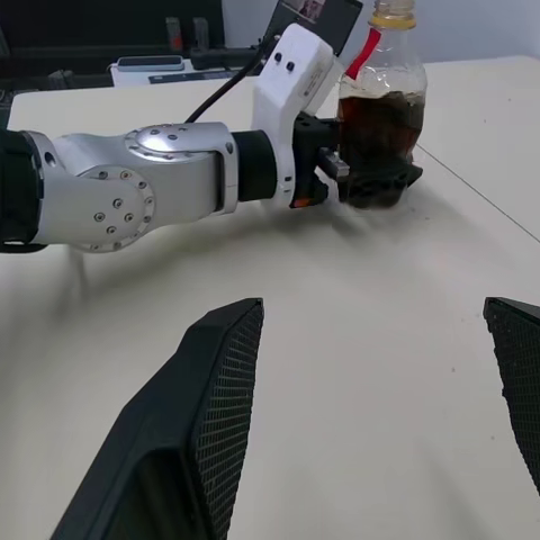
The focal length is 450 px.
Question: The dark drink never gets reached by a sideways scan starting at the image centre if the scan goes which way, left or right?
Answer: Left

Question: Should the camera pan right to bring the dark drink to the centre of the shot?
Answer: Yes

